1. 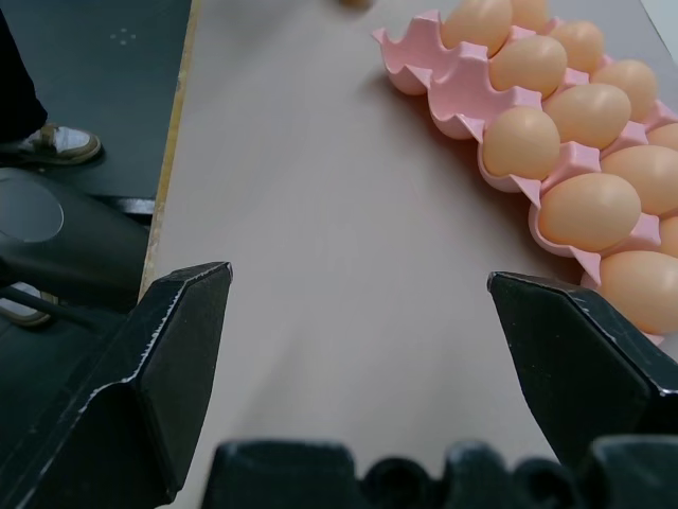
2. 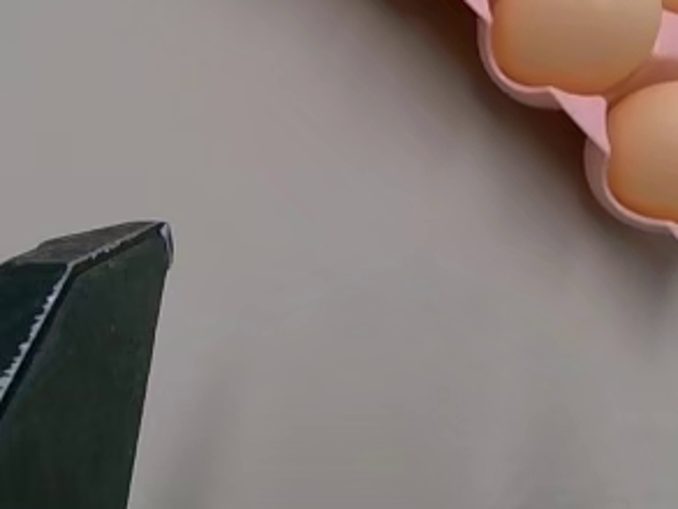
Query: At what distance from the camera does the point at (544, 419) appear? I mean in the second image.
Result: Maybe 21.5 centimetres.
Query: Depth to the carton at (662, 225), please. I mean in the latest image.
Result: 22.8 centimetres.
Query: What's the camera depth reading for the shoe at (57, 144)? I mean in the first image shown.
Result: Depth: 104.6 centimetres.
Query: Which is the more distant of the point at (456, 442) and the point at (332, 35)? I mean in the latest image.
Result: My answer is the point at (332, 35).
